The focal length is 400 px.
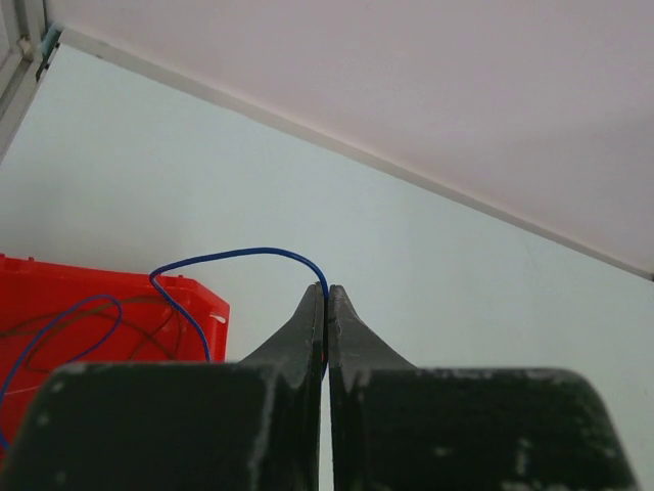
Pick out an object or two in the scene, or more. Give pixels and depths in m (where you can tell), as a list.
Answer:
- blue cable [235,252]
- red bin [102,288]: 0.256 m

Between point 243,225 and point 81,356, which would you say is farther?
point 243,225

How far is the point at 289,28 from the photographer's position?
393mm

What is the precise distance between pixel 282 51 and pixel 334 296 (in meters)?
0.364

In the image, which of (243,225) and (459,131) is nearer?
(243,225)

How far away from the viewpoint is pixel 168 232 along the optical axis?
14.32 inches

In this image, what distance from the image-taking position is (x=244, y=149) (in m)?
0.440

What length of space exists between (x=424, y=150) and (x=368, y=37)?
190 mm

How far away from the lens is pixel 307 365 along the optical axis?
0.078 meters

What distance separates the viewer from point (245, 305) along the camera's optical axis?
375 millimetres

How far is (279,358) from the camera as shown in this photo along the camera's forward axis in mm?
82

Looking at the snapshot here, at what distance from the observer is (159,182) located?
37.8 cm

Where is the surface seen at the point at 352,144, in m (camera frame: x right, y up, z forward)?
(0.029, 0.140, 0.538)

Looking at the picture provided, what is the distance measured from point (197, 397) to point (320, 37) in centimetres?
43.1

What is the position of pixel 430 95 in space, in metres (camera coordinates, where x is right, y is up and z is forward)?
(0.116, 0.177, 0.460)

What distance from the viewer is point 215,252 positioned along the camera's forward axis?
0.380 metres

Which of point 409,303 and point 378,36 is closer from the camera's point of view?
point 378,36

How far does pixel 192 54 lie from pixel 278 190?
0.561 feet
